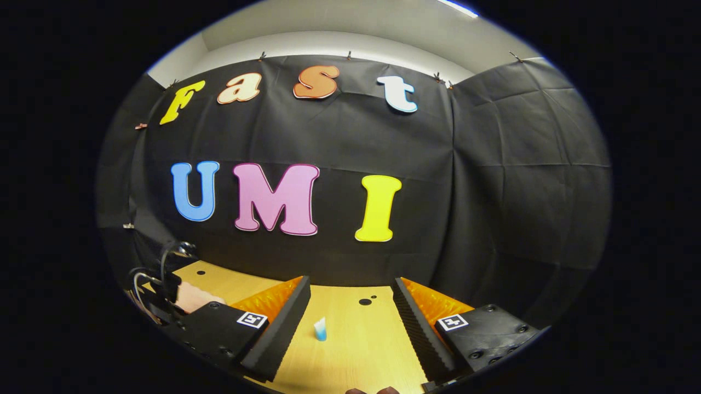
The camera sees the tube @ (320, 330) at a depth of 37.2 centimetres.
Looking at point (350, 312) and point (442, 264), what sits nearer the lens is point (350, 312).
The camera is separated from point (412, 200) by 71.5 centimetres.
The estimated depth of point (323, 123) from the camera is 63.3 centimetres.
